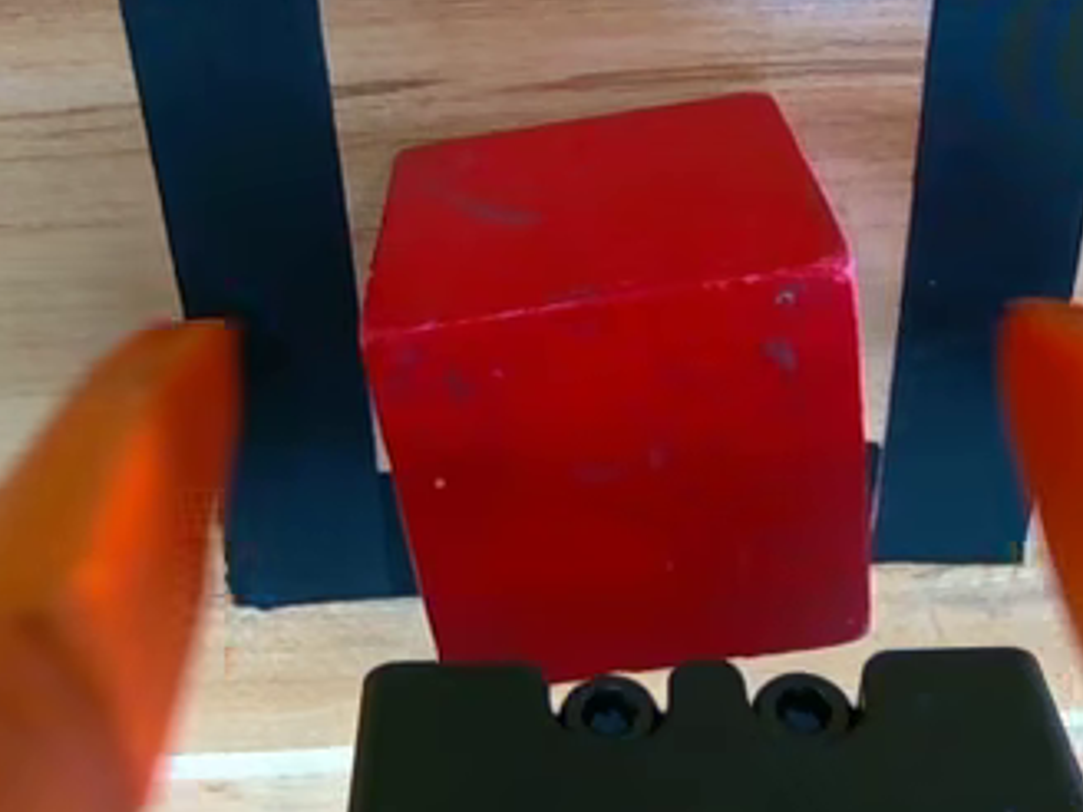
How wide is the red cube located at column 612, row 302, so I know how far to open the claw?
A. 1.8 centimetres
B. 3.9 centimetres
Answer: B.
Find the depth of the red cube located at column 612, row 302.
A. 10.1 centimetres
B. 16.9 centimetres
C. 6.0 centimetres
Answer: A.
